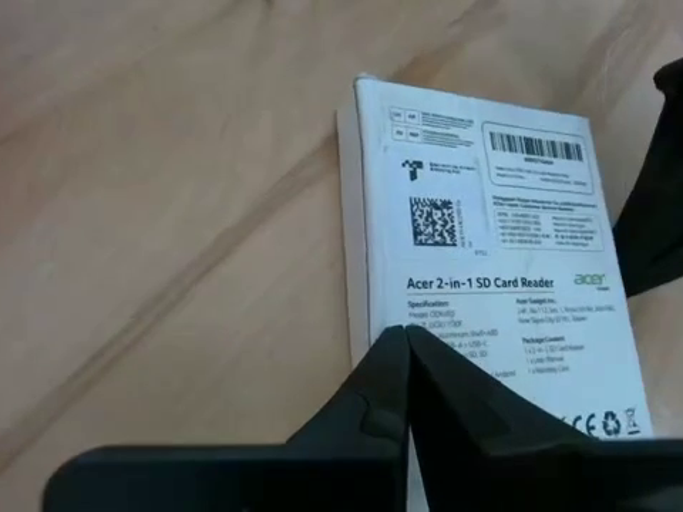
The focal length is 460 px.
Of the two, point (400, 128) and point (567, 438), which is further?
point (400, 128)

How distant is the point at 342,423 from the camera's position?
6.2 cm

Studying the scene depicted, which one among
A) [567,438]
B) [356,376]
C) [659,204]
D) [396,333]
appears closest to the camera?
[567,438]

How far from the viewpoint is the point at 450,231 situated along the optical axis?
0.105 meters

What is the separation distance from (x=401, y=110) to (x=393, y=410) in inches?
2.77

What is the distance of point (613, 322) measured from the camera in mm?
116

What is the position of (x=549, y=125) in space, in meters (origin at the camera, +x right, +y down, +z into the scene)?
(0.058, -0.036, 0.126)

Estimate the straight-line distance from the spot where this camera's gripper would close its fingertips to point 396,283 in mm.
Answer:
17

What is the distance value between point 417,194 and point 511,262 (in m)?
0.028

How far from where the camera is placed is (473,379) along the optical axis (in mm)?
76

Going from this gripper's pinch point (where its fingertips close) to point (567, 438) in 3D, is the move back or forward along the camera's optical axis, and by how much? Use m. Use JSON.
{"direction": "back", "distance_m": 0.054}

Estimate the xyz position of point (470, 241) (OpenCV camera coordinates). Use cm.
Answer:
(3.0, -0.3, 10.6)

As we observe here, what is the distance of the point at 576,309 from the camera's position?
113 millimetres

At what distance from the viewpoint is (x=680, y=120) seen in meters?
0.151

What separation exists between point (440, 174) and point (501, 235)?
2.1cm

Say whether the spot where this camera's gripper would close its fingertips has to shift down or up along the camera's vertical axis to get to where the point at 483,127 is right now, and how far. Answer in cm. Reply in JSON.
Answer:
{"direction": "up", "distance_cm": 5.3}

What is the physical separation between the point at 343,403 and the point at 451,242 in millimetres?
51

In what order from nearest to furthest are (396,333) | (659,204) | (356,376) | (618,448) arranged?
(618,448) < (356,376) < (396,333) < (659,204)

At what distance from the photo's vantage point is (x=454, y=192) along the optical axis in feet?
0.354

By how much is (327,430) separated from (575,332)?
7.8 cm

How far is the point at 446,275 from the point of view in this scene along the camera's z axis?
10.3 centimetres

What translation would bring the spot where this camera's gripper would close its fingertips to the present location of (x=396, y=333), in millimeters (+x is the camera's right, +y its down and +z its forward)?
(-2, -3, -9)

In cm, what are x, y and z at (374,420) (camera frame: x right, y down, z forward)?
(0.5, 2.3, 6.3)

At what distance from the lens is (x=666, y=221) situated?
136 millimetres

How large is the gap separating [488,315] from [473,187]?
0.031m

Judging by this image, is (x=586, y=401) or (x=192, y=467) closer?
(x=192, y=467)

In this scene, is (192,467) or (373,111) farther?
(373,111)
